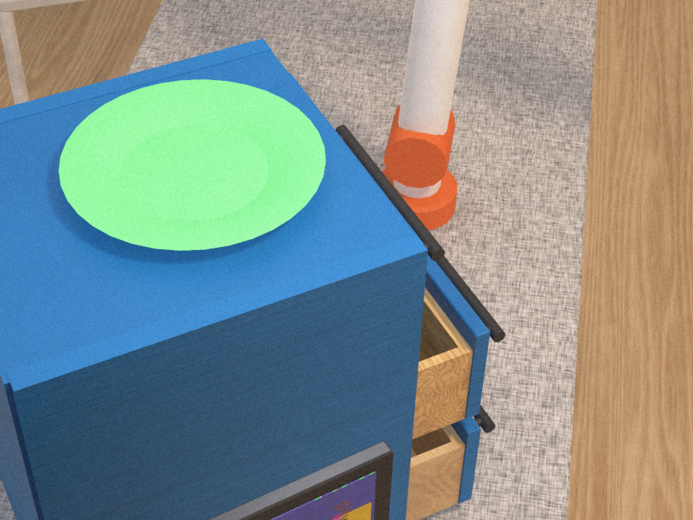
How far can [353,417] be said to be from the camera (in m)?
0.915

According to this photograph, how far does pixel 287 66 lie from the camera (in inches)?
62.59

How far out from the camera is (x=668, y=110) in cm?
286.7

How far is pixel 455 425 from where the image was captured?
106.5cm

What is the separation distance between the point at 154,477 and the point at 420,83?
1.812ft

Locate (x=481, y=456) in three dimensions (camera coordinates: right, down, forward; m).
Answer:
(0.120, 0.176, 1.171)

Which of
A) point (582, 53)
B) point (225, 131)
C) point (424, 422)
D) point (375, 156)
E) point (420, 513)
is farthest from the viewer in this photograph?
point (582, 53)

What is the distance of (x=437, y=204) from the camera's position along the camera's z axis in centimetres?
136.1

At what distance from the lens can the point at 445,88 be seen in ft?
4.174

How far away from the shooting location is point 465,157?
1.471 metres

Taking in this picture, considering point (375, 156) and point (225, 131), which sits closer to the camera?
point (225, 131)

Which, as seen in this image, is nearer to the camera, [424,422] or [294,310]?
[294,310]

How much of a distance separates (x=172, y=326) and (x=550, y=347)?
572 mm

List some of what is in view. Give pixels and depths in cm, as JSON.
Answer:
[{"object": "plate", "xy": [192, 165], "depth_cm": 88.4}]

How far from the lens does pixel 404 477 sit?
998mm

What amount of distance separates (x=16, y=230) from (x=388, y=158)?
551 mm

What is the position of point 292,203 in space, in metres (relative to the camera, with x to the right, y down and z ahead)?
(-0.035, -0.036, 0.844)

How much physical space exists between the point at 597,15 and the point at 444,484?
2244 millimetres
